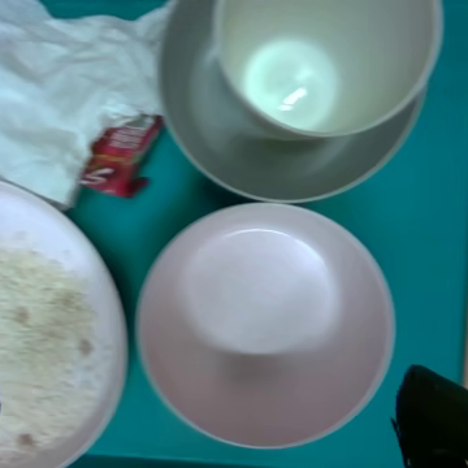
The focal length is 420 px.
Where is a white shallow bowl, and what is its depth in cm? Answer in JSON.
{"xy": [267, 320], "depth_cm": 24.4}
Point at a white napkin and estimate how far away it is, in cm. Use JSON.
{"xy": [0, 83], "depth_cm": 19.7}
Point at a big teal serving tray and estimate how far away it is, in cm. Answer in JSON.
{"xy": [408, 209], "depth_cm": 23.6}
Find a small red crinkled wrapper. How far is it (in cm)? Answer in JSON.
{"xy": [118, 150], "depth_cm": 22.8}
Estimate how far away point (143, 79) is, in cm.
21.0
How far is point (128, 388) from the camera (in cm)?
25.7
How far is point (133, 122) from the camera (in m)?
0.232
